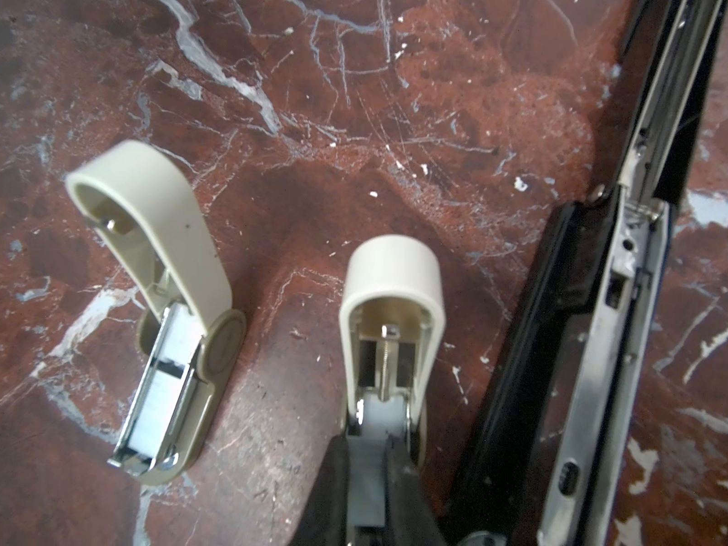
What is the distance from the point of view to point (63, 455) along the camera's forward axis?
123mm

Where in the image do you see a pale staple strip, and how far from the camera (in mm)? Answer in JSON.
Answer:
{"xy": [366, 482], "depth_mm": 82}

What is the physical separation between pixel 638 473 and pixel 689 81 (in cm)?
13.5

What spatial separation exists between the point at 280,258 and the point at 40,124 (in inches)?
5.80

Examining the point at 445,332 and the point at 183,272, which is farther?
the point at 445,332

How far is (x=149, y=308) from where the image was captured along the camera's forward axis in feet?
0.348

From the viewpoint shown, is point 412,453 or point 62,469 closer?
point 412,453

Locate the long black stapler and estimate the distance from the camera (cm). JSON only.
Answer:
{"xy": [599, 354], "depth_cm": 9.2}

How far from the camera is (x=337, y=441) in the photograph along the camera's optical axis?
8.8 cm

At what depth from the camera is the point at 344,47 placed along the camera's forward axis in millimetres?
158

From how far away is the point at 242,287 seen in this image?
13.3cm

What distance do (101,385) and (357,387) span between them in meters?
0.114

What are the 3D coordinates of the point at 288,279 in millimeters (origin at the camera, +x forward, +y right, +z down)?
(133, -33, 3)

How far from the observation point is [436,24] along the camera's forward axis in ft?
0.516

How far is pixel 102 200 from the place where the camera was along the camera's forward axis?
71 millimetres

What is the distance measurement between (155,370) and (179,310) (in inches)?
0.84

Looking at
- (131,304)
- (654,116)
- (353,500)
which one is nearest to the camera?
(353,500)

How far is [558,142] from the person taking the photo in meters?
0.140

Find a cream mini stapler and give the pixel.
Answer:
(391, 292)

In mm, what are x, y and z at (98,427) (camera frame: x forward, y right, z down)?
(124, -108, 59)
